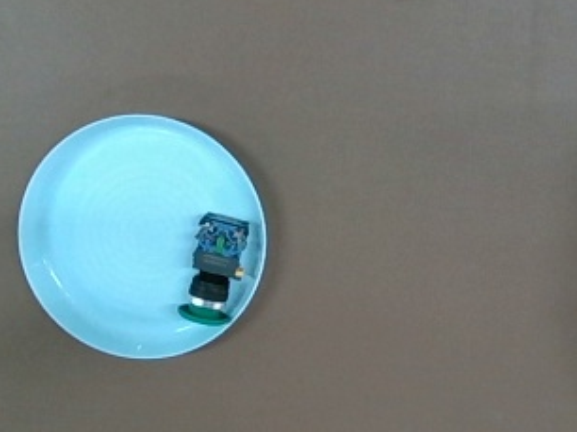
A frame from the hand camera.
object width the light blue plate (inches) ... 7.2
